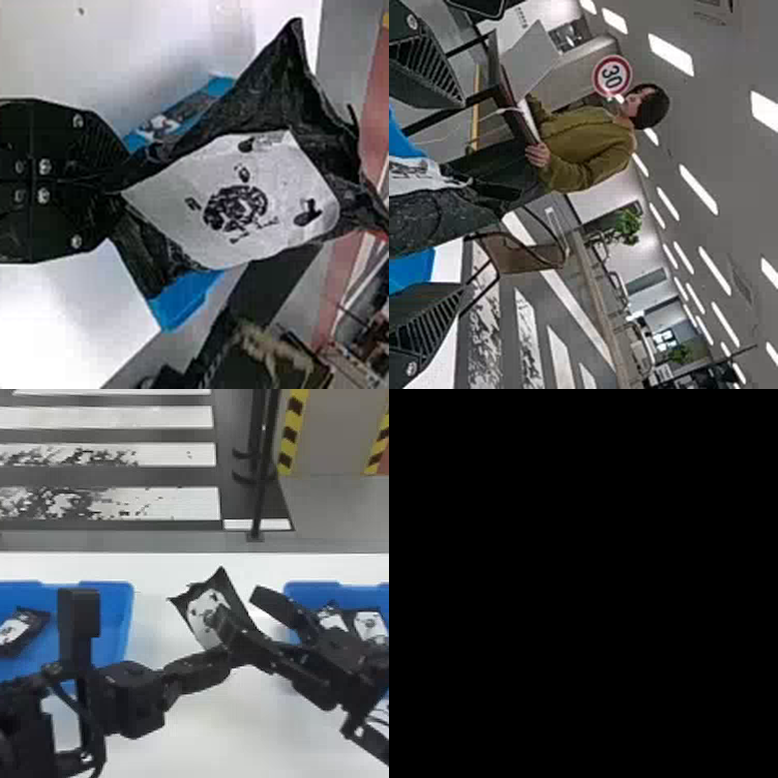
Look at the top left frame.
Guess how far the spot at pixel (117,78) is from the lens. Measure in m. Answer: About 0.416 m from the camera.
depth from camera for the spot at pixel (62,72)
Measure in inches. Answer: 14.7 in.
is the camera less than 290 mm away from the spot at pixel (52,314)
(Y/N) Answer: N
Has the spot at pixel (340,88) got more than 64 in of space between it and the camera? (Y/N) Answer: Y
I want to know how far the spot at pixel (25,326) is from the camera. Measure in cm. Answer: Estimated at 51.3 cm.
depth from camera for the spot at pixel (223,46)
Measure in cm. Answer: The depth is 48.4 cm.
